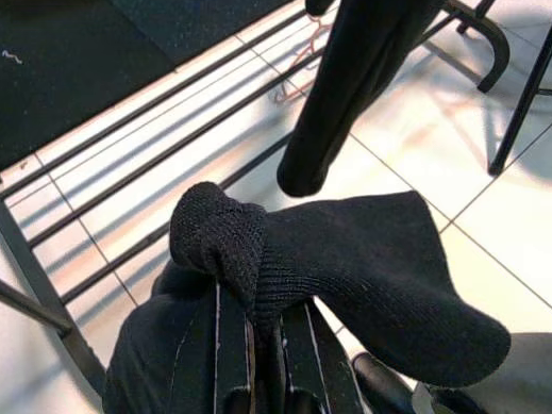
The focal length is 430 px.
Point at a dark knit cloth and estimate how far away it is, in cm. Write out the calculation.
Position in the image: (367, 254)
Edges: (173, 218), (460, 298)
Apparent size = √((460 - 173)² + (298 - 218)²) = 298 px
Real size ≈ 7.2 cm
Depth = focal length × real size / apparent size = 430 × 7.2 / 298 = 10.4 cm
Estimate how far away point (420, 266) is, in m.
0.116
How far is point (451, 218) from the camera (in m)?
0.859
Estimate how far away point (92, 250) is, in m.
0.806
